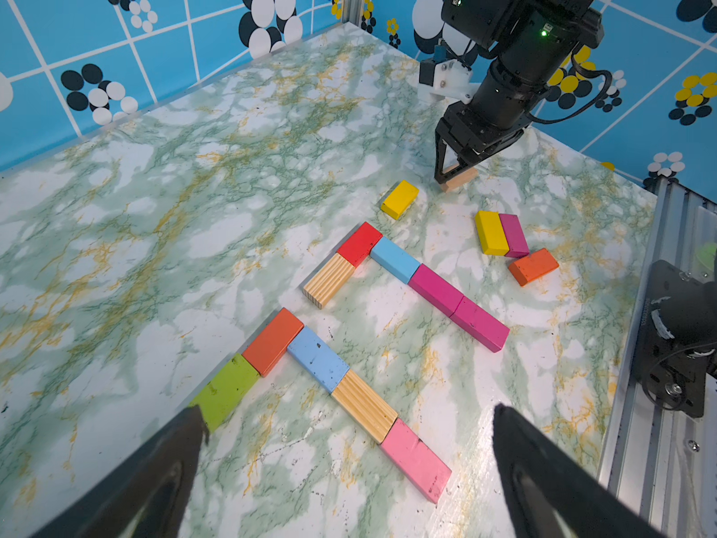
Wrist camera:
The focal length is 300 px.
Checking alignment with the yellow block at (490,230): does the arm go left or right?
A. right B. left
-> A.
How much more forward travel do the fingers need to be level with the yellow block at (490,230)?
A. 17.3 cm B. 32.0 cm C. 9.3 cm
-> B.
Relative to where the hand is now, is the orange block at (535,266) left or right?
A. right B. left
-> A.
Side of the magenta block at (472,318) with respect to the end effector: left or right?
A. right B. left
-> A.
If we only count the gripper's forward direction, how far is the orange block at (535,266) from the fingertips?
A. 7.6 cm B. 54.1 cm C. 28.2 cm D. 14.7 cm
-> C.
